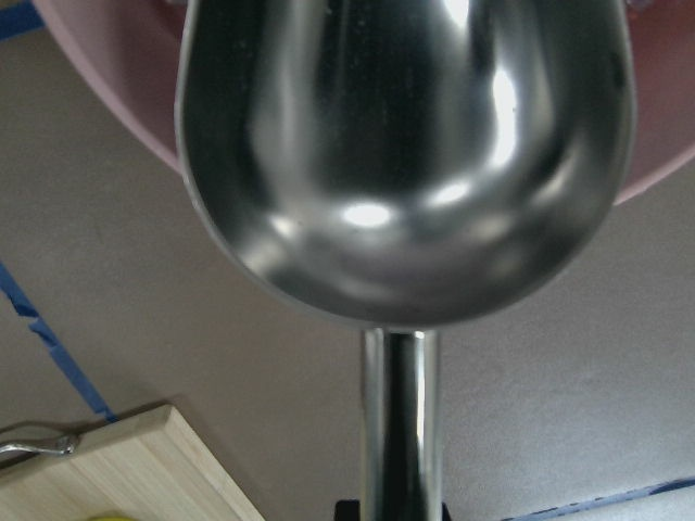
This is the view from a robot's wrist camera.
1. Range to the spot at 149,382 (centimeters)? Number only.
29.1
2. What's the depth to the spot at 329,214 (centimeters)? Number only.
11.6
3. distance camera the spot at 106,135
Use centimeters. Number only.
22.1
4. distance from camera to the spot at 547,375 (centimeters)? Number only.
30.3
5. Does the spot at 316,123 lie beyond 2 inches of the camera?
Yes
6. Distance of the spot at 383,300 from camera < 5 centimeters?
No
